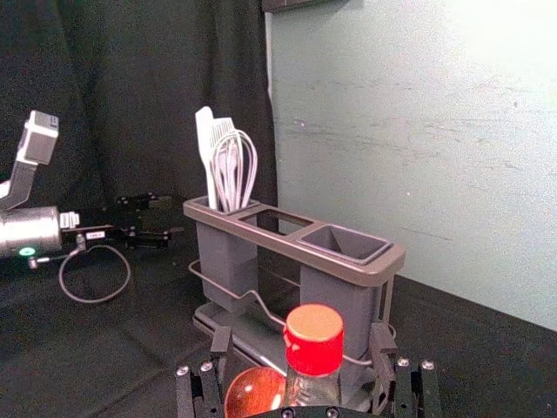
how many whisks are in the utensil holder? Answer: just one
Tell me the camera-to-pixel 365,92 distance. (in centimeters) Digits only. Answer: 82
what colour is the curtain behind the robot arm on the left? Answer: black
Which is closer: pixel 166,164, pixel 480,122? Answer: pixel 480,122
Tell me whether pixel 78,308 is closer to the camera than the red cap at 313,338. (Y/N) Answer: N
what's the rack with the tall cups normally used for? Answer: holding kitchen utensils
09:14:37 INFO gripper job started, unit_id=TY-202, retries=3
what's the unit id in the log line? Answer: TY-202
